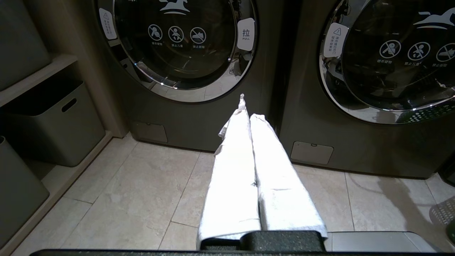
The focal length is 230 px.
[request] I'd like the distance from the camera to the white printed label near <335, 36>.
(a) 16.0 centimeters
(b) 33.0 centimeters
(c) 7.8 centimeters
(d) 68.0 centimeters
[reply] d
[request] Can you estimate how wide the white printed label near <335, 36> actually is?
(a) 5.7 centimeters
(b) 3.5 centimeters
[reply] a
